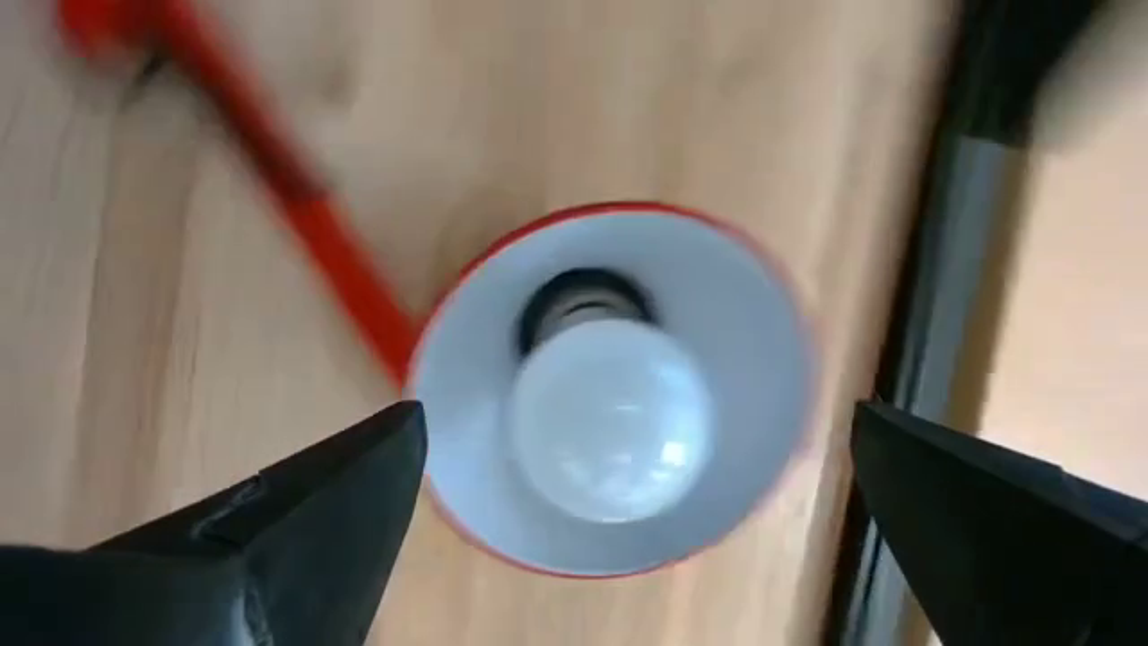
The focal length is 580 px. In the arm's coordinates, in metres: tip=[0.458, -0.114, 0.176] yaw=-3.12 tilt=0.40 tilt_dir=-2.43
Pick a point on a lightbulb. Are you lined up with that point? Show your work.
Lightbulb: pixel (607, 419)
Going straight down, the gripper lands at: (569, 376)
Offset right in the picture: about 0.010 m
Offset up in the picture: about -0.012 m
Picture right, in the arm's axes = (cos(yaw), sin(yaw)) = (cos(-3.12), sin(-3.12)) = (-1.000, -0.022)
Picture up, in the arm's axes = (-sin(yaw), cos(yaw)) = (0.022, -1.000)
Move = offset right * picture right + offset up * picture up = 0.010 * (-1.000, -0.022) + (-0.012) * (0.022, -1.000) = (-0.010, 0.012) m
Goal = tip + move = (0.458, -0.114) + (-0.010, 0.012) = (0.448, -0.102) m
Distance to move = sqrt((-0.010)^2 + 0.012^2) = 0.016 m
Lined up (within 0.02 m)? 0.016 < 0.02, so yes
